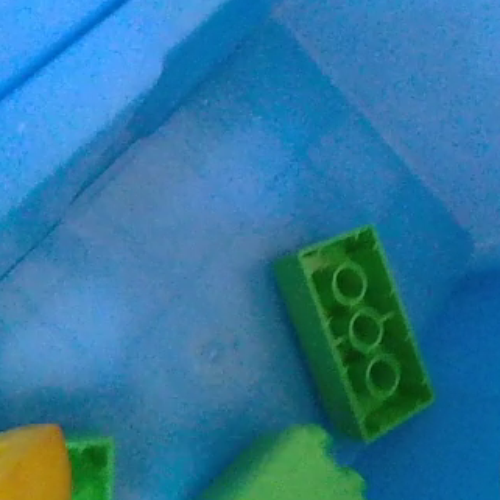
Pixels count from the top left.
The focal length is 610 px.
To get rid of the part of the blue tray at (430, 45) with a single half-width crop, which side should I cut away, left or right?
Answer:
Right
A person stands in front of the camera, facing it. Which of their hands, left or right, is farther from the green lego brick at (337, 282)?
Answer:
Right
